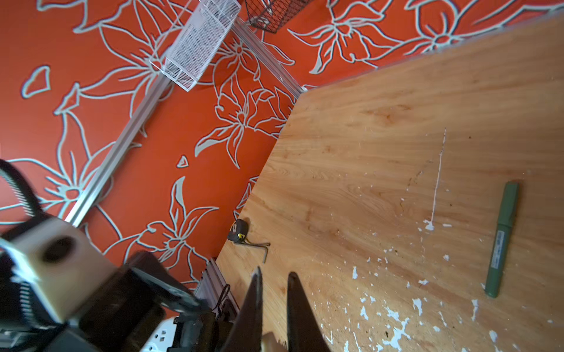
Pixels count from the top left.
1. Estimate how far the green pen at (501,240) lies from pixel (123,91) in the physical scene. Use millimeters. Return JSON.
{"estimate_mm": 836}
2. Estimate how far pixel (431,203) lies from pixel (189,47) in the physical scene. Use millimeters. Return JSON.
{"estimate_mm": 628}
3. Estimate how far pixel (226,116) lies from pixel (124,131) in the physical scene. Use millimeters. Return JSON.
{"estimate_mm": 313}
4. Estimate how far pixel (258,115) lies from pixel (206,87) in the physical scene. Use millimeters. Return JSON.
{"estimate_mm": 217}
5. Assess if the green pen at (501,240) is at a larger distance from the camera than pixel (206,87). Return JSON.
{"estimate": false}
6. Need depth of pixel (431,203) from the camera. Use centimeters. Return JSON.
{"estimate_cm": 31.5}
